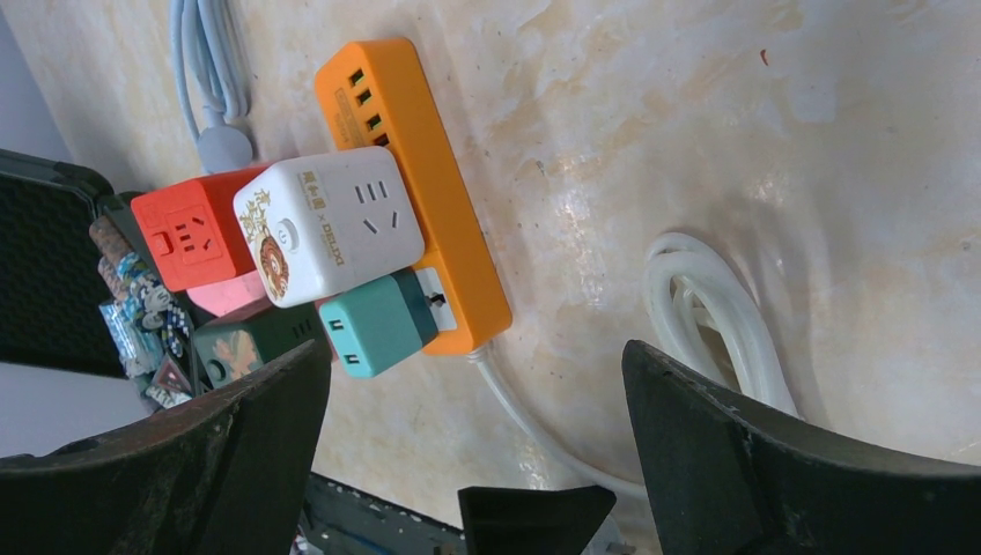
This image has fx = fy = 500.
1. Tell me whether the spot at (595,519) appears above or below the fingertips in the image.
Below.
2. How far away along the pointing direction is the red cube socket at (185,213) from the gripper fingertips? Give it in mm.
130 mm.
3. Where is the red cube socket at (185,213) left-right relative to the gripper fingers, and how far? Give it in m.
0.168 m to the left.
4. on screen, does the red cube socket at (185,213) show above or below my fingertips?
Above.
